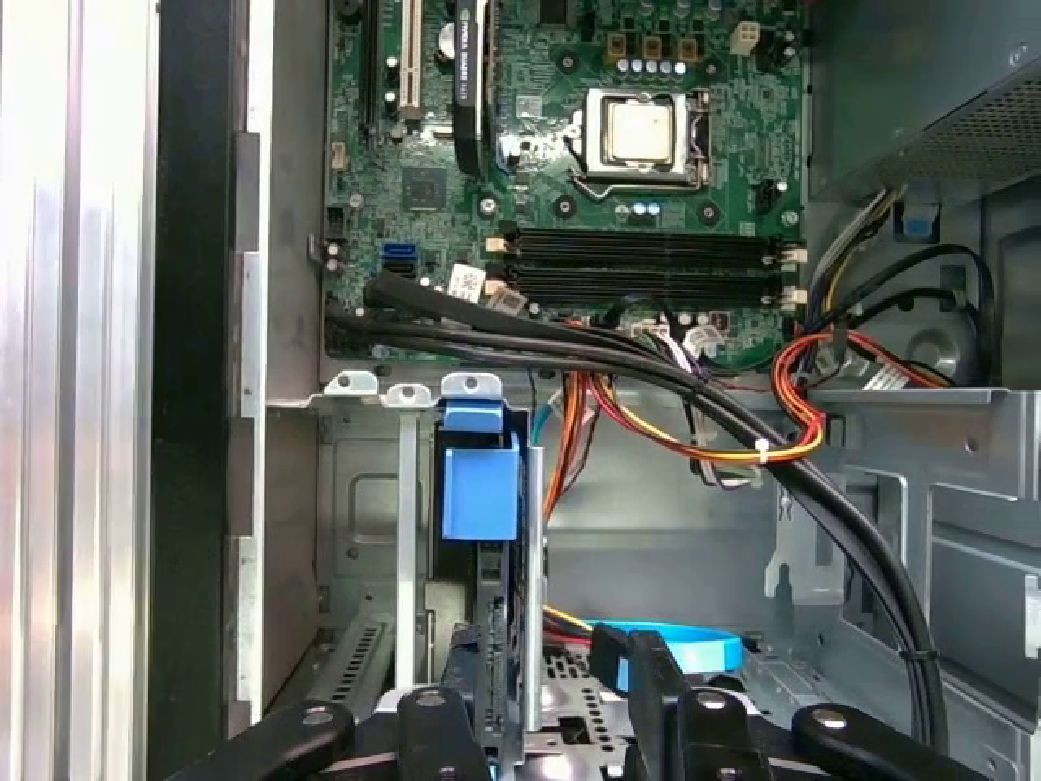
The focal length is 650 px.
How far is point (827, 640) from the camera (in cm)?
30.6
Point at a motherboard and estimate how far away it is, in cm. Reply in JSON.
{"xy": [540, 158], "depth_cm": 32.5}
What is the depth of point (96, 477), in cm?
33.0
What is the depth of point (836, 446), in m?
0.299
